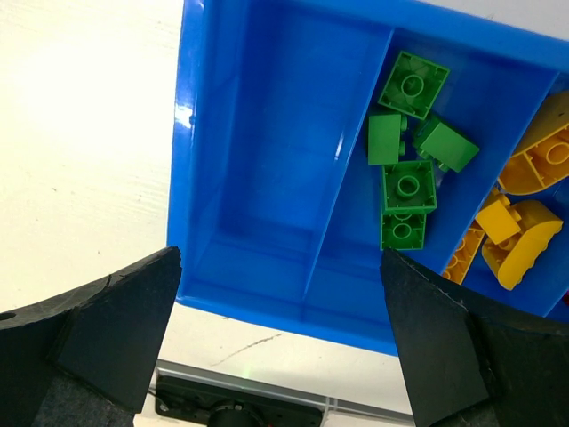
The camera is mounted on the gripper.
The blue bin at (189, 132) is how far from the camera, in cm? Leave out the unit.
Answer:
17.5
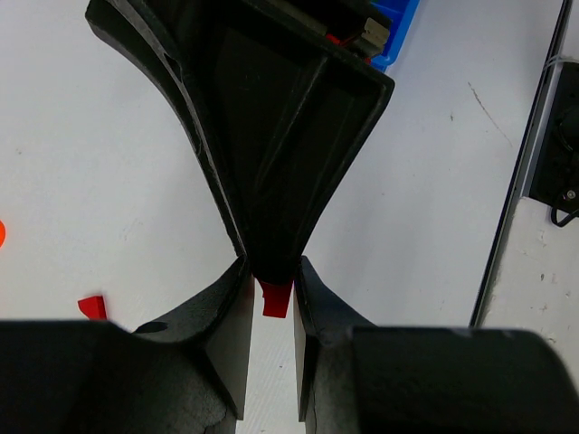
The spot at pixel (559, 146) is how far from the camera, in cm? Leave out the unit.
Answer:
41.9
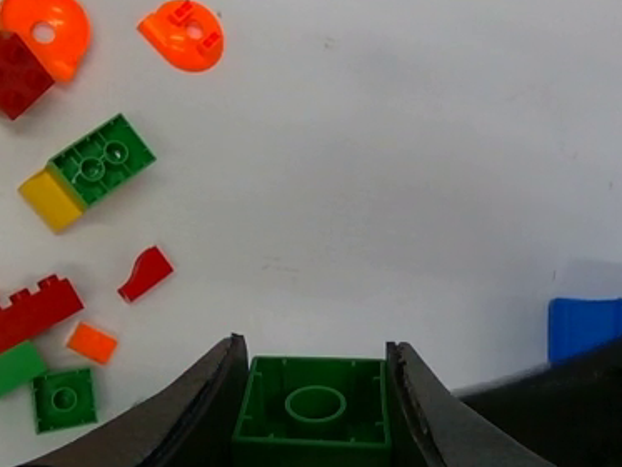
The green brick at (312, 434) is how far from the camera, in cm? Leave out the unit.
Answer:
12.9
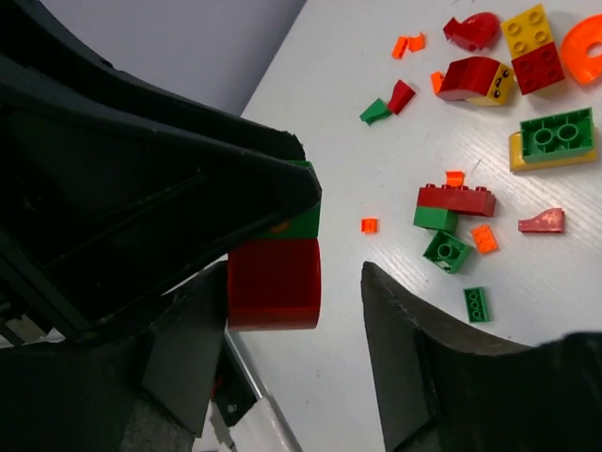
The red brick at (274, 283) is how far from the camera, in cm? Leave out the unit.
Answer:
12.9
